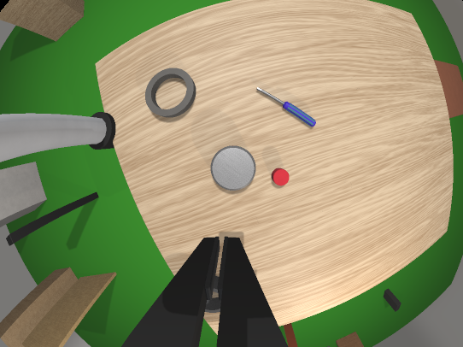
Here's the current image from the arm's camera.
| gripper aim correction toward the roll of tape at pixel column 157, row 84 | 16.0 cm to the left, 17.3 cm up. |
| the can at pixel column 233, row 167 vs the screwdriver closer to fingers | The can. |
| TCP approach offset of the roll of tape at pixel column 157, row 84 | 28.2 cm. |
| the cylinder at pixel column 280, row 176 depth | 35.5 cm. |
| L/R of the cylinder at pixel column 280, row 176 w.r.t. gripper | Right. |
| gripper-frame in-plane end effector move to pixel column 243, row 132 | 1.6 cm to the right, 6.2 cm up. |
